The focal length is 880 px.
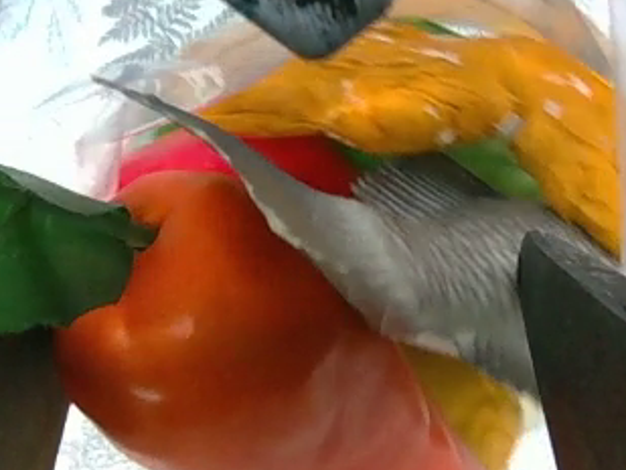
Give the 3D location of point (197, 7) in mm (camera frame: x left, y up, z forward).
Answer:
(53, 105, 394)

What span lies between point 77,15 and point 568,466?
0.323 meters

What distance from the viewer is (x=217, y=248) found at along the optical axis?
0.376ft

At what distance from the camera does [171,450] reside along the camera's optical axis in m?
0.117

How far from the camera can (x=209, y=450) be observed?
0.387ft

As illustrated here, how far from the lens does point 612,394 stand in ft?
0.355

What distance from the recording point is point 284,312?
0.118 metres

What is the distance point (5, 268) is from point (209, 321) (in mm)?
27

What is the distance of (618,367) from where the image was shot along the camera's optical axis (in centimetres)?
10.6

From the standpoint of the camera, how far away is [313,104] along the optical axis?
0.171 m

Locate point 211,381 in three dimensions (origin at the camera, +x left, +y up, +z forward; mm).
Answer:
(13, -18, 113)

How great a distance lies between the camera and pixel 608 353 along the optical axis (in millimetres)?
109

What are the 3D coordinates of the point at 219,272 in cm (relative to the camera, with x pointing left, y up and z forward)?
(1.2, -0.5, 11.3)

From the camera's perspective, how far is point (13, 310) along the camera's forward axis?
9.8cm
